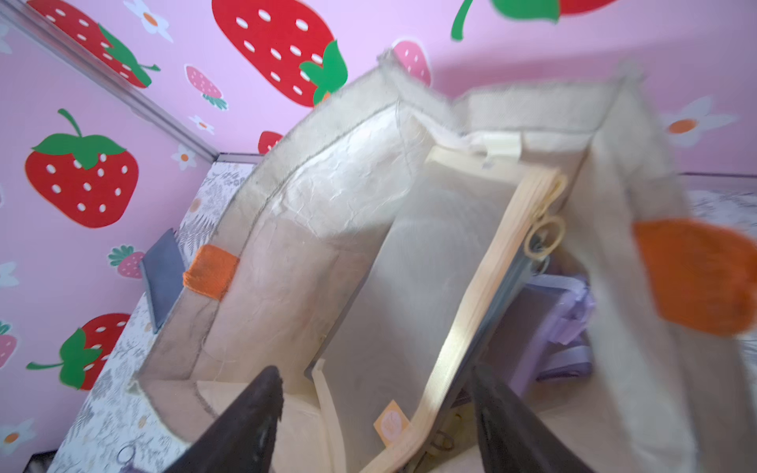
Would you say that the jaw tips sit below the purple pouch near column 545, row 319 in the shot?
Yes.
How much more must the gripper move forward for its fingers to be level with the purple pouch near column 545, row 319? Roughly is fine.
9 cm.
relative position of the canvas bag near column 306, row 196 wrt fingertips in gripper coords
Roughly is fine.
Left by 7 cm, up by 0 cm, forward by 18 cm.
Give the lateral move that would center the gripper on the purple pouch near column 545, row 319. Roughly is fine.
Right by 13 cm.
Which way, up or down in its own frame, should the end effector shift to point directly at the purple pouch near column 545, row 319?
Down.
